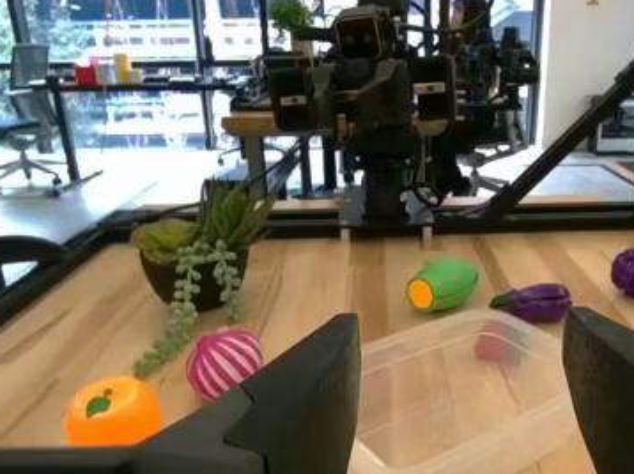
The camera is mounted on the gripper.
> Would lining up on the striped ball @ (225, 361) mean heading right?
Nope
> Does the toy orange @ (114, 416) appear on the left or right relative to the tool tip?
left
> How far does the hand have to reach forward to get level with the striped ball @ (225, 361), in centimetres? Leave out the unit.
24.9
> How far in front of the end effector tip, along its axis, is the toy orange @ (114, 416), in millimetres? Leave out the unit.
182
